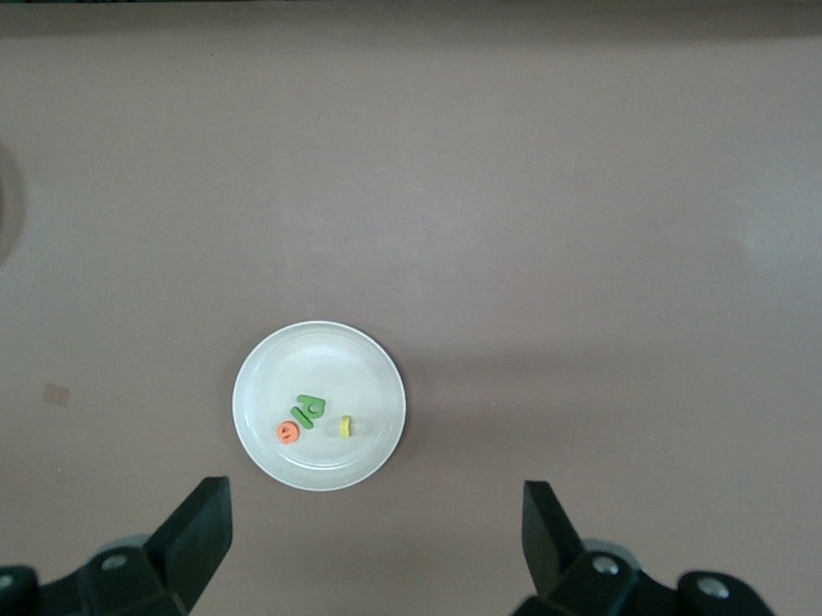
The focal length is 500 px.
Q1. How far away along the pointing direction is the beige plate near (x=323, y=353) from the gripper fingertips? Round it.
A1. 42 cm

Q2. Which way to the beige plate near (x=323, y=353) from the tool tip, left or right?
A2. left

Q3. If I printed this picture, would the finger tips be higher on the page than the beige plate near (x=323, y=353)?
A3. no

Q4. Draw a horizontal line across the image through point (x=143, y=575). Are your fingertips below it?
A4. no

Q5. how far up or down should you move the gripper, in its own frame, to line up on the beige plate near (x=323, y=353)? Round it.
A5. 4 cm down

